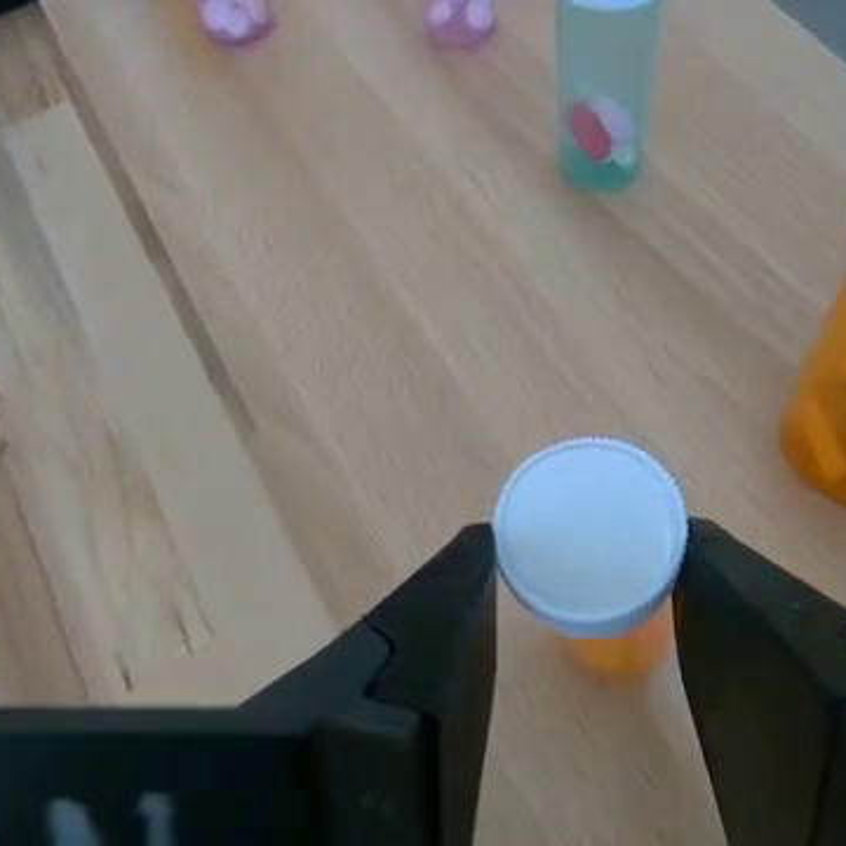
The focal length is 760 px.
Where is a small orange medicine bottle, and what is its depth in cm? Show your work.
Position in the image: (588, 515)
Edges: (497, 541), (678, 569)
Size in pixels = √((678 - 497)² + (569 - 541)²) = 183 px
True size ≈ 2.4 cm
Distance from the camera = focal length · true size / size in pixels = 760 · 2.4 / 183 = 10.0 cm
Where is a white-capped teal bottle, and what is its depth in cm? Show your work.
Position in the image: (605, 142)
Edges: (560, 95), (649, 95)
Size in pixels = 649 - 560 = 89 px
True size ≈ 2.2 cm
Distance from the camera = focal length · true size / size in pixels = 760 · 2.2 / 89 = 18.8 cm
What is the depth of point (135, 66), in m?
0.241
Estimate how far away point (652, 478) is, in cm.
10.2
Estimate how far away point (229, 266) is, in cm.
20.2
